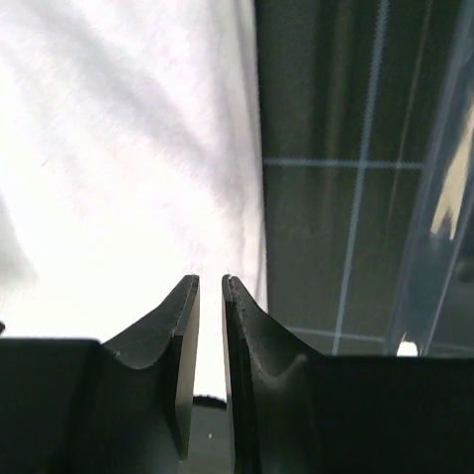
> what sideways move puts the gripper in line with the cloth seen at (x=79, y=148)?
A. 7 cm to the left
B. 7 cm to the right
A.
> Does the TCP fall short of the cloth after 11 cm along its heading?
A. Yes
B. No
B.
